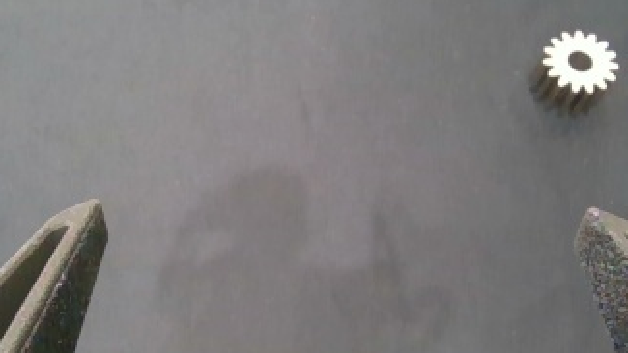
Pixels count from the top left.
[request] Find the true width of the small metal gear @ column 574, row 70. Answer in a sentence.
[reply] Side to side, the width of the small metal gear @ column 574, row 70 is about 3.9 centimetres.
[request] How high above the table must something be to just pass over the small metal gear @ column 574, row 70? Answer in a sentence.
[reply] The top of the small metal gear @ column 574, row 70 is 2.6 centimetres above the table.
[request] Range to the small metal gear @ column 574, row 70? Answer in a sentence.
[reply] Along the camera's viewing axis, the small metal gear @ column 574, row 70 is 36.7 centimetres out.
